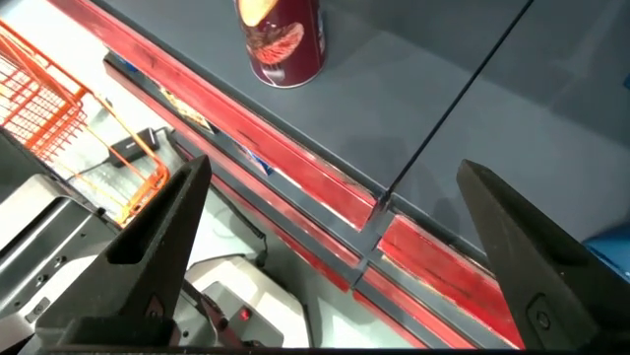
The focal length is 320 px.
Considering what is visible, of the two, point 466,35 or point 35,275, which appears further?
point 35,275

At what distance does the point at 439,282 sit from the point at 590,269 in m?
0.175

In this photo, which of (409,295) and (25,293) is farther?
(409,295)

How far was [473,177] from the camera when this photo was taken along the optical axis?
0.108 meters

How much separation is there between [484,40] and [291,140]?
19.4 centimetres

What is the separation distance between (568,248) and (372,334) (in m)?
1.151

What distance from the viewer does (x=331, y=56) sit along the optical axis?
0.972 ft

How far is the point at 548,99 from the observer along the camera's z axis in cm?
26.0

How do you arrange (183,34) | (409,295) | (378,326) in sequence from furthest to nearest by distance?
(378,326)
(409,295)
(183,34)

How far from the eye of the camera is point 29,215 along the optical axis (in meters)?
0.376

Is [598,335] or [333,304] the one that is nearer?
[598,335]

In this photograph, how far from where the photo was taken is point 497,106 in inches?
10.30

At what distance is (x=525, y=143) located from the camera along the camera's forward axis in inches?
9.76

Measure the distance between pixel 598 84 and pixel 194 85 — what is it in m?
0.344

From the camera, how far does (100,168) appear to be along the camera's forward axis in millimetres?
1486

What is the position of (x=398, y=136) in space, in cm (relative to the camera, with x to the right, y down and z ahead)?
(6.9, -3.2, 25.9)

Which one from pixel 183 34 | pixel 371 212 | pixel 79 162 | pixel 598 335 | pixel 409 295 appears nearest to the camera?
pixel 598 335

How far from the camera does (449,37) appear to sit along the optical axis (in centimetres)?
29.2

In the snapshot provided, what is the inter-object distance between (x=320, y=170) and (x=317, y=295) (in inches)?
39.28

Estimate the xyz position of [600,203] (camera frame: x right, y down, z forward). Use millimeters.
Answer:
(202, 19, 226)

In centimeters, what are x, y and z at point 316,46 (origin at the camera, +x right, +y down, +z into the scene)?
(0.3, -10.0, 25.0)

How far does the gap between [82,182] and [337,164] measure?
5.254 ft

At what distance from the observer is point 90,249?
0.392 m
